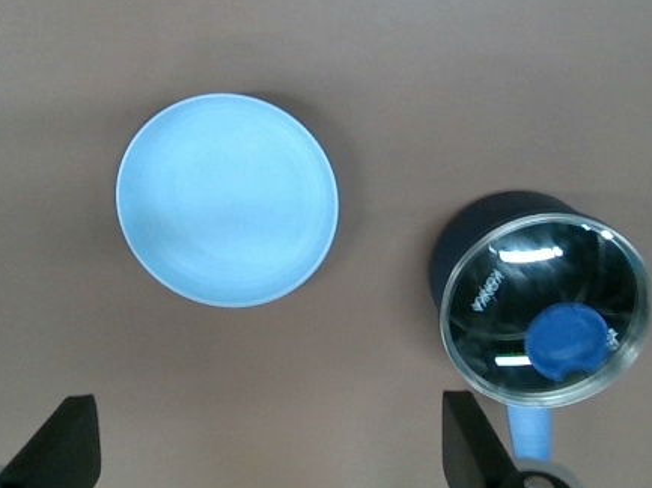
Prompt: I need the width of the light blue matte plate. I need it in centimeters.
Response: about 20 centimetres

Prompt: What distance separates the light blue matte plate from the camera in centimeters?
Response: about 54 centimetres

